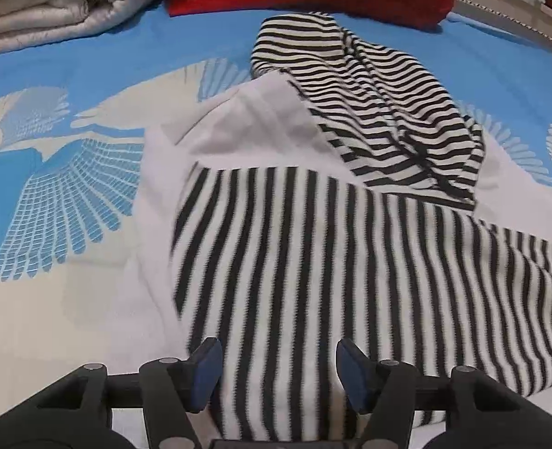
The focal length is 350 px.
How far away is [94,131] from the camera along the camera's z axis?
312 mm

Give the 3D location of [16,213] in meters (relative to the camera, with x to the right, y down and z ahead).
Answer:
(-0.234, -0.017, 0.247)

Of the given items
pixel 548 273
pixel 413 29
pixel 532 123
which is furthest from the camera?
pixel 413 29

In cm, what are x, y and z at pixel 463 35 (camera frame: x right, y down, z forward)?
(41.5, -44.3, 61.3)

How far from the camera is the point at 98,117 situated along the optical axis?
1.072ft

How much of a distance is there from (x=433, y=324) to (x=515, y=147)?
1.012 ft

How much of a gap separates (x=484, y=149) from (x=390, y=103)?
11.5 centimetres

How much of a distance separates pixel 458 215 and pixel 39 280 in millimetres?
330

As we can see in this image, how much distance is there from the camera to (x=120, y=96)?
13.73 inches

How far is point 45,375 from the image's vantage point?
0.562ft

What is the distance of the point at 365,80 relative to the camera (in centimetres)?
38.3

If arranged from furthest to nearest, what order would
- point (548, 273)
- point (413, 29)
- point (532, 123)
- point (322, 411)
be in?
1. point (413, 29)
2. point (532, 123)
3. point (548, 273)
4. point (322, 411)

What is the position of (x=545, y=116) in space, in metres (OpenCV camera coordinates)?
(0.452, -0.201, 0.434)

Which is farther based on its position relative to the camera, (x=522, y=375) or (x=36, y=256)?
(x=36, y=256)

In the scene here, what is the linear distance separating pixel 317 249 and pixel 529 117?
458mm

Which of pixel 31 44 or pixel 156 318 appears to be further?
pixel 31 44

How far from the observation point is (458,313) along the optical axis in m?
0.211

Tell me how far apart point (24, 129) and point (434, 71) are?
57.1cm

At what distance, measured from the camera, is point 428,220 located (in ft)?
0.828

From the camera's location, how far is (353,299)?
0.695 ft

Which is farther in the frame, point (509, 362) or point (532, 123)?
point (532, 123)

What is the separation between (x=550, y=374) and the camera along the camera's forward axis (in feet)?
0.597

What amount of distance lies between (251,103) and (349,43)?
251 millimetres
